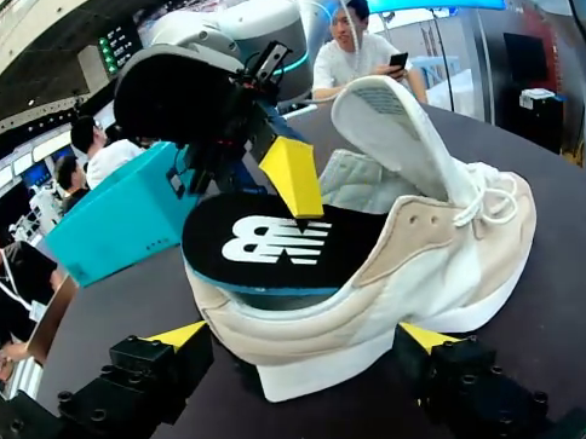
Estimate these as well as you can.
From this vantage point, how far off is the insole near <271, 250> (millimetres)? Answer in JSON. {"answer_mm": 112}
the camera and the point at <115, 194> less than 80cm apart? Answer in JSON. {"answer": true}
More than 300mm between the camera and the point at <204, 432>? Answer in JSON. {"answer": false}
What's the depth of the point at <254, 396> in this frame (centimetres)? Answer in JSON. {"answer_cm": 16}
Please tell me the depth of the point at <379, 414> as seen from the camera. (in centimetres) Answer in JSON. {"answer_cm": 12}
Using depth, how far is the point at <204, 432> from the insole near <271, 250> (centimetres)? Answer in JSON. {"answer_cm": 16}
